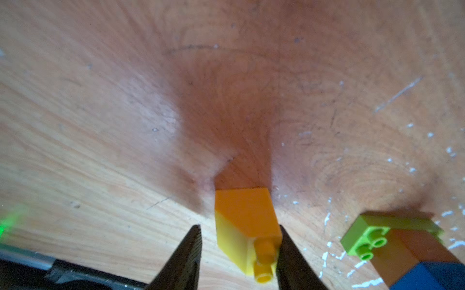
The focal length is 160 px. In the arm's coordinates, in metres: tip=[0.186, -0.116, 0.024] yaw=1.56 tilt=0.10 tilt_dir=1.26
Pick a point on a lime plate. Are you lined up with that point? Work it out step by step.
Lime plate: pixel (359, 235)
Going straight down, the gripper lands at: (234, 232)
Gap right in the image ~ 0.089 m
Gap up in the image ~ -0.020 m
Image right, in the arm's axes = (cos(yaw), sin(yaw)) = (cos(1.56), sin(1.56)) = (0.011, 1.000)
Image up, in the arm's axes = (-sin(yaw), cos(yaw)) = (-1.000, 0.011)
Move = gap right * image right + gap up * image up = 0.089 * (0.011, 1.000) + (-0.020) * (-1.000, 0.011) = (0.021, 0.089) m
Target = tip + move = (0.186, -0.116) + (0.021, 0.089) = (0.207, -0.027) m
Distance to move = sqrt(0.021**2 + 0.089**2) = 0.091 m
Lined up (within 0.02 m)? 0.091 >= 0.02, so no
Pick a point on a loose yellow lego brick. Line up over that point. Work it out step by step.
Loose yellow lego brick: pixel (245, 218)
Going straight down, the gripper lands at: (234, 232)
Gap right in the image ~ 0.005 m
Gap up in the image ~ 0.019 m
Image right, in the arm's axes = (cos(yaw), sin(yaw)) = (cos(1.56), sin(1.56)) = (0.011, 1.000)
Image up, in the arm's axes = (-sin(yaw), cos(yaw)) = (-1.000, 0.011)
Move = gap right * image right + gap up * image up = 0.005 * (0.011, 1.000) + 0.019 * (-1.000, 0.011) = (-0.019, 0.005) m
Target = tip + move = (0.186, -0.116) + (-0.019, 0.005) = (0.167, -0.111) m
Distance to move = sqrt((-0.019)**2 + 0.005**2) = 0.01965 m
Lined up before the move (within 0.02 m)? 0.01965 < 0.02, so yes
